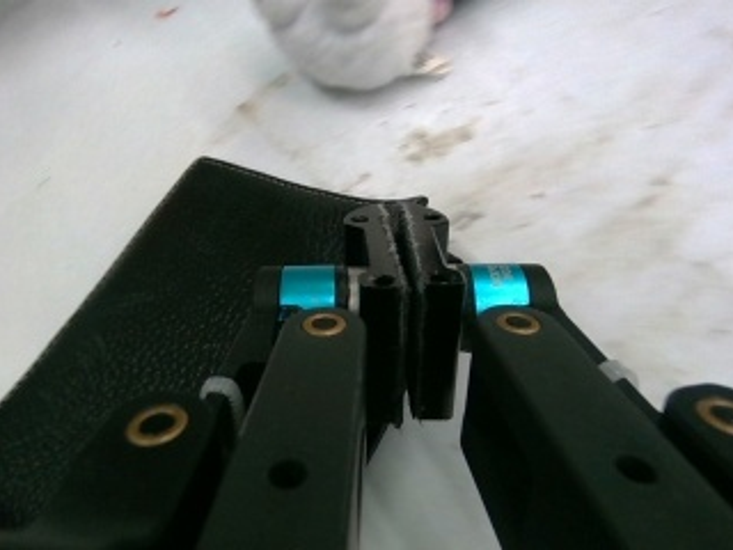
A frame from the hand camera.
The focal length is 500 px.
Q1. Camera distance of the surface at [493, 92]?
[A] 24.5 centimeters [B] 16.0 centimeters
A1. [B] 16.0 centimeters

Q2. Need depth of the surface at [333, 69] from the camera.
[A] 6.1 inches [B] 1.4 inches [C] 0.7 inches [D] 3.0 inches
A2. [A] 6.1 inches

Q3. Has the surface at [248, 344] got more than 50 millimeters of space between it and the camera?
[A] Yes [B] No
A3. [A] Yes

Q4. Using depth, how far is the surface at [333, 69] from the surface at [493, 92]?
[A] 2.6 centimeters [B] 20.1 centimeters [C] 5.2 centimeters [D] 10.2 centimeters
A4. [C] 5.2 centimeters

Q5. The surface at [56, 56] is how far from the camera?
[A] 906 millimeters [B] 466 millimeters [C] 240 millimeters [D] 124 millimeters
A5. [C] 240 millimeters

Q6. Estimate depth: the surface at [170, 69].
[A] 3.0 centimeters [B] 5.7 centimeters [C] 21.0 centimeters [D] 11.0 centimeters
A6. [C] 21.0 centimeters

